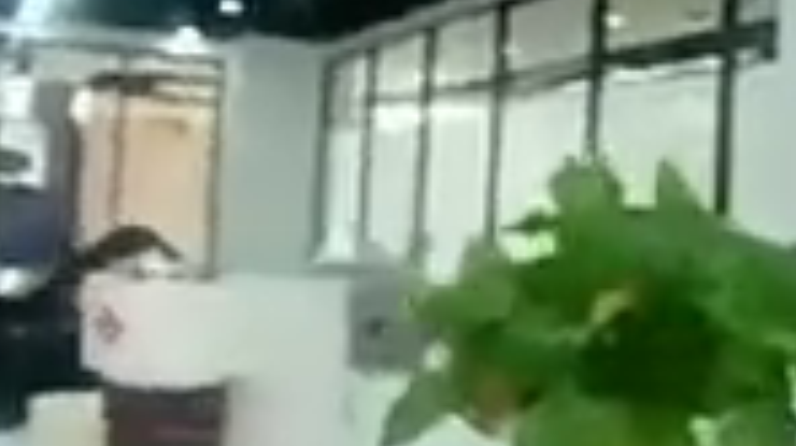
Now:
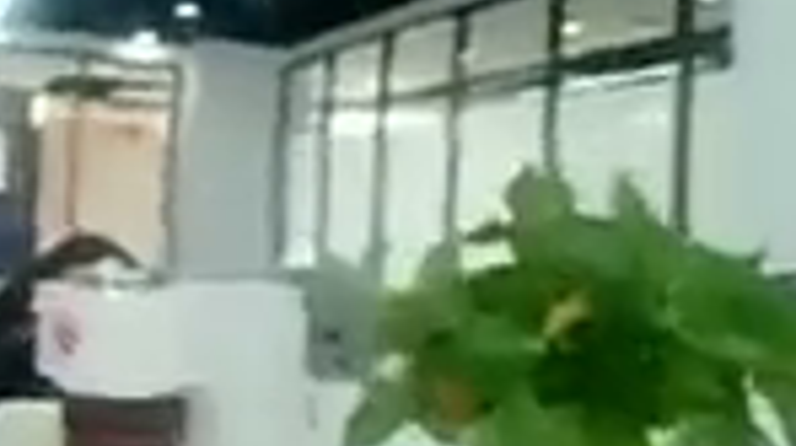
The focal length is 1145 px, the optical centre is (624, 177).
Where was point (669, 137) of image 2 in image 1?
[713, 129]
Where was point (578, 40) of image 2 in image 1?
[622, 33]
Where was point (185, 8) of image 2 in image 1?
[228, 3]
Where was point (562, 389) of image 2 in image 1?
[605, 380]
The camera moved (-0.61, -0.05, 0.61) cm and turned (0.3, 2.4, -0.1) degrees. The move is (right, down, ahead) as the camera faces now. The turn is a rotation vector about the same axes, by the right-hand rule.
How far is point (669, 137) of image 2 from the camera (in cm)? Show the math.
Same point in image 1: (713, 129)
Lens distortion: small
Corrected for the turn = (713, 129) rotated by (-0.3, -2.4, 0.1) degrees = (665, 135)
Shift in x = 665 - 669 = -4 px, too small to triangulate
Depth ≈ 472.1 cm
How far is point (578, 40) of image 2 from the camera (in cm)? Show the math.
Same point in image 1: (622, 33)
Lens distortion: small
Corrected for the turn = (622, 33) rotated by (-0.3, -2.4, 0.1) degrees = (574, 39)
Shift in x = 574 - 578 = -4 px, too small to triangulate
Depth ≈ 522.7 cm
